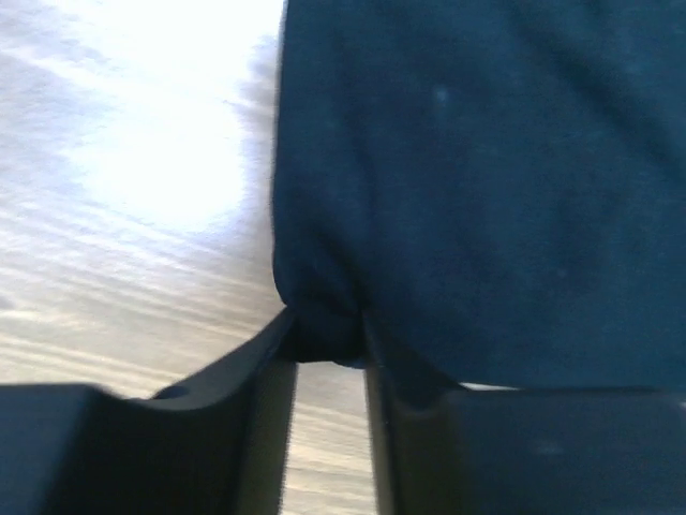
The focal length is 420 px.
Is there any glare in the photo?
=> Yes, at the upper left
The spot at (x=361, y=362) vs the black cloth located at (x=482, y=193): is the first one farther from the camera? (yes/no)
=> Yes.
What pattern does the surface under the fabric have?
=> Streaky wood grain
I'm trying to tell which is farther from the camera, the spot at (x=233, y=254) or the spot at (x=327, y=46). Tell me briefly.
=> That's the spot at (x=233, y=254).
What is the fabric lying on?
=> It is lying on a light, wood-look surface.
